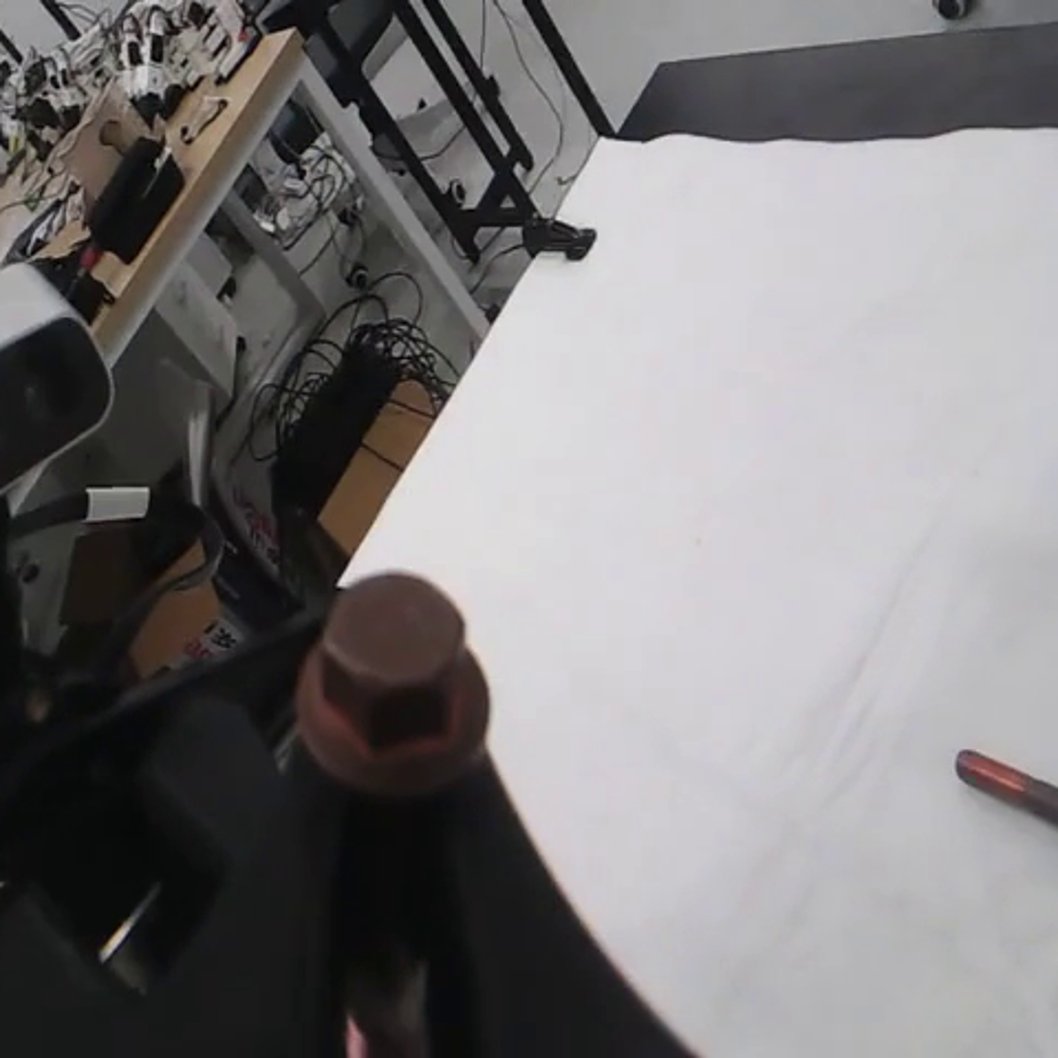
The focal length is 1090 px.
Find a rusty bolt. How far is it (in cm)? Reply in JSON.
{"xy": [391, 693], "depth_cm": 8.5}
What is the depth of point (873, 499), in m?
0.445
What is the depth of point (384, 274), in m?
1.481
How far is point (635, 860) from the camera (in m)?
0.430
